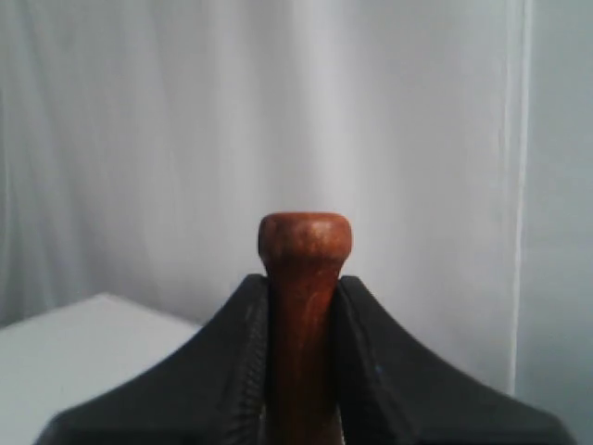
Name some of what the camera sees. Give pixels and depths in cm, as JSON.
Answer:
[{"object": "pestle", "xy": [305, 279], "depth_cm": 10.7}, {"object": "grey curtain", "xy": [186, 139], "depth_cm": 71.5}]

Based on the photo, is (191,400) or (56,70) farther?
(56,70)

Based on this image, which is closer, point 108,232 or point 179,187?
point 179,187

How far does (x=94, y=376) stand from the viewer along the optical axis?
1.996 ft

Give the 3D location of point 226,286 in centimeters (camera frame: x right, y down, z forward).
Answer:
(-11.2, 13.4, 73.8)

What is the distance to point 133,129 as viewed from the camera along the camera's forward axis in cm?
78.3

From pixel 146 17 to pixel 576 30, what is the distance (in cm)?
57.2

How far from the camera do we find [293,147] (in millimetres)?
606

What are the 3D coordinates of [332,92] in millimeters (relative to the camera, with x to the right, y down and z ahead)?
(44, -136, 556)

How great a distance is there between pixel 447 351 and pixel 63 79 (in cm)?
80.9

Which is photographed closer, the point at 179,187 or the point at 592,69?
the point at 592,69

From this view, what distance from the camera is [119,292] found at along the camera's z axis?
3.029ft

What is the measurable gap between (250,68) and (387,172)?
0.23 metres

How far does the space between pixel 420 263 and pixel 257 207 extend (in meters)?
0.25

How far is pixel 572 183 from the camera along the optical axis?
0.44m

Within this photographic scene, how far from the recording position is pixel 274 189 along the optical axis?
0.64m

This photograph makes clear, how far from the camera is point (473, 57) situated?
461 mm

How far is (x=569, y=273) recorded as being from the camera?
0.45 m
